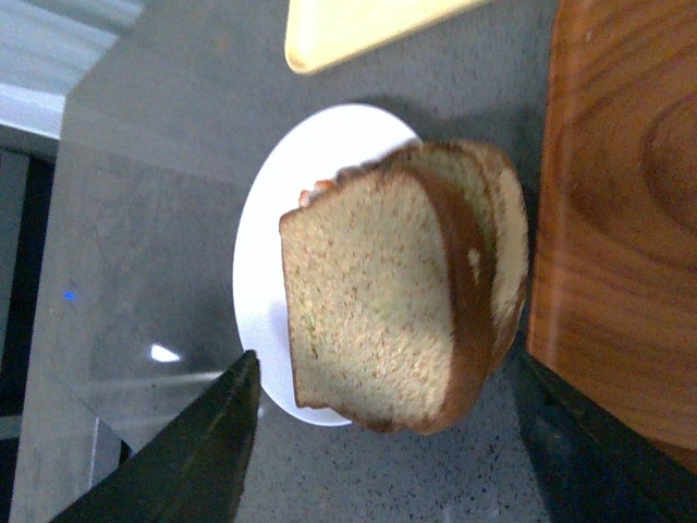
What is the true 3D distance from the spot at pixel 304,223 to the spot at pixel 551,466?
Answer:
6.5 inches
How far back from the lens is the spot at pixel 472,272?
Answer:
6.2 inches
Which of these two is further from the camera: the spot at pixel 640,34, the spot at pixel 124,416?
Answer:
The spot at pixel 124,416
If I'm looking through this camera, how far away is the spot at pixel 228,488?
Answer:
3.3 inches
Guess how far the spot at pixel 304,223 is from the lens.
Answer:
8.8 inches
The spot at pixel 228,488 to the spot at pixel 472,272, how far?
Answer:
4.3 inches
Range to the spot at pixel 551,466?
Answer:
3.3 inches
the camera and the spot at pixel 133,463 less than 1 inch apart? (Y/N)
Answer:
N
